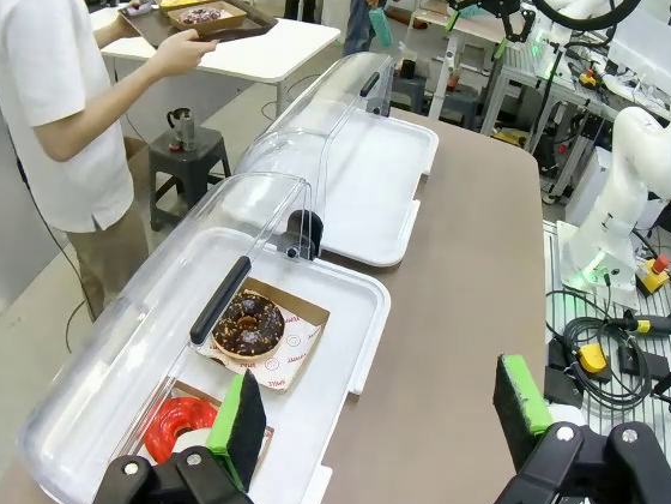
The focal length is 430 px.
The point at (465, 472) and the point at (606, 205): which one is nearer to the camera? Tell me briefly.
The point at (465, 472) is in front.
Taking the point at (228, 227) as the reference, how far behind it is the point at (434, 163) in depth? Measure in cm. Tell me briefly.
Roughly 21.9cm farther from the camera.
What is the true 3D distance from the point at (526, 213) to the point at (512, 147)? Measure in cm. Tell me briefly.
Straight line: 25.5cm.
